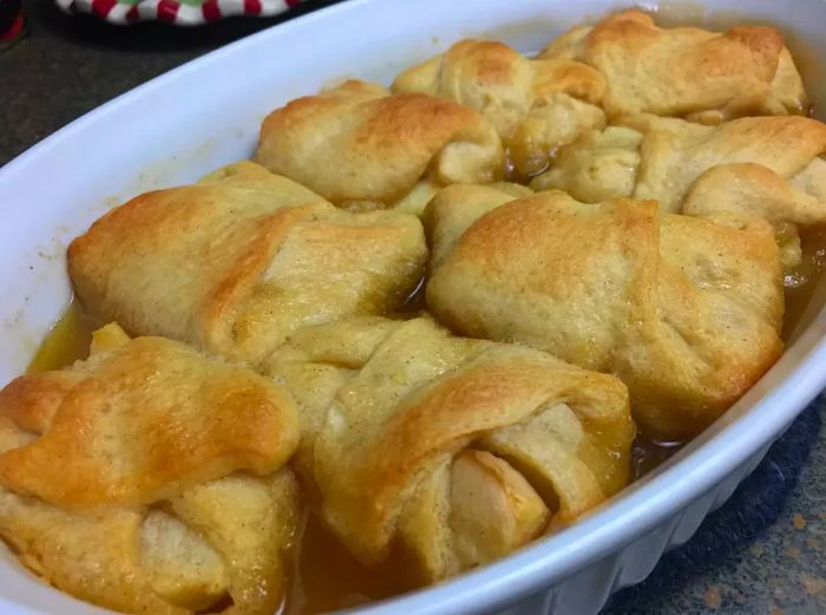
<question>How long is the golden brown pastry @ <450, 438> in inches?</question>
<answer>3.3 inches</answer>
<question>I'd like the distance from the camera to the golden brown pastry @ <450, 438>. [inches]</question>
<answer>11.6 inches</answer>
